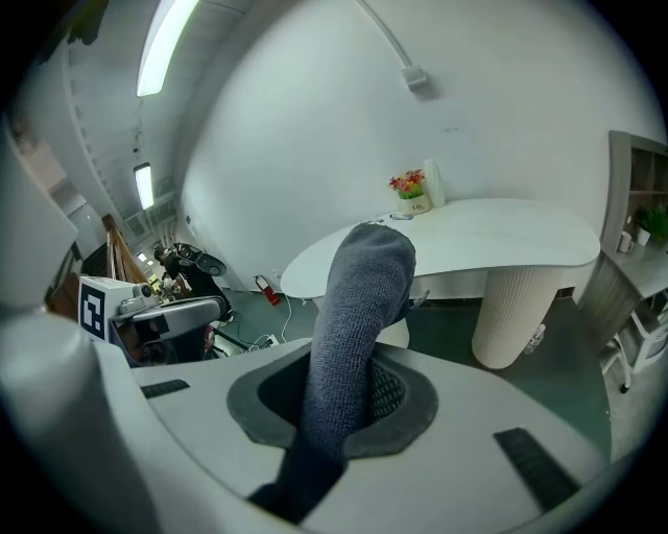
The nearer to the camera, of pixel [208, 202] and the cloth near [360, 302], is the cloth near [360, 302].
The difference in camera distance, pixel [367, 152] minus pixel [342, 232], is -0.2 m.
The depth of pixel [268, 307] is 2.1 m.
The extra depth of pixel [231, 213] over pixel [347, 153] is 0.8 m.
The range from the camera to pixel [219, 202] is 1.5 m.
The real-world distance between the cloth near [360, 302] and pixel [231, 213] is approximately 2.0 m.
